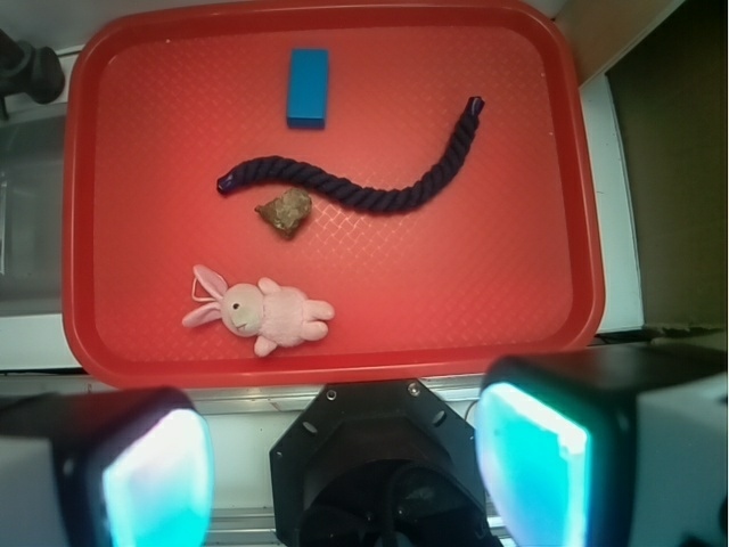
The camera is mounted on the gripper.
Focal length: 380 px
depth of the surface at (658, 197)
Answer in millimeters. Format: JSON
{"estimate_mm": 279}
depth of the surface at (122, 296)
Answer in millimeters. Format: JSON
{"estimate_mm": 282}
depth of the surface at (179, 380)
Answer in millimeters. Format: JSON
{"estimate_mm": 269}
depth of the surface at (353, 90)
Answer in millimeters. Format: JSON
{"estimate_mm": 298}
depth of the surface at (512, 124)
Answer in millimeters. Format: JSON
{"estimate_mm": 301}
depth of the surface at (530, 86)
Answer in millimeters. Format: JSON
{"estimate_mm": 303}
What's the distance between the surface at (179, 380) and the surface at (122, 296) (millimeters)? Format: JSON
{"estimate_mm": 79}
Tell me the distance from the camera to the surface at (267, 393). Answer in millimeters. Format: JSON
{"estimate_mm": 281}
